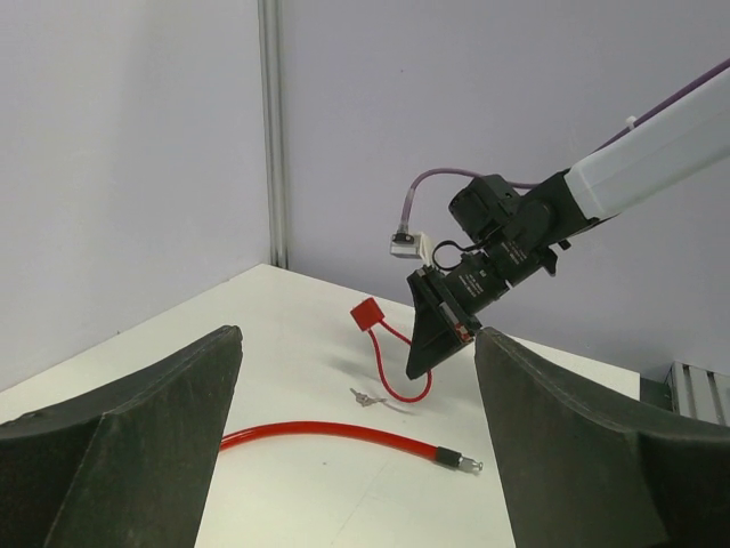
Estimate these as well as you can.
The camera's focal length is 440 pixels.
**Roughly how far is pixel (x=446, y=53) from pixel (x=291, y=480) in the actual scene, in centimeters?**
61.6 cm

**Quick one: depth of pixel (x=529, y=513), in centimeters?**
10.2 cm

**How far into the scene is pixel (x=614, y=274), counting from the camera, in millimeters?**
656 mm

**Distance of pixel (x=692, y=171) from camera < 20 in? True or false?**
true

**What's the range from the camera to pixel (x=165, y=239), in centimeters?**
70.2 cm

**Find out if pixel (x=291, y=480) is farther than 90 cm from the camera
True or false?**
false

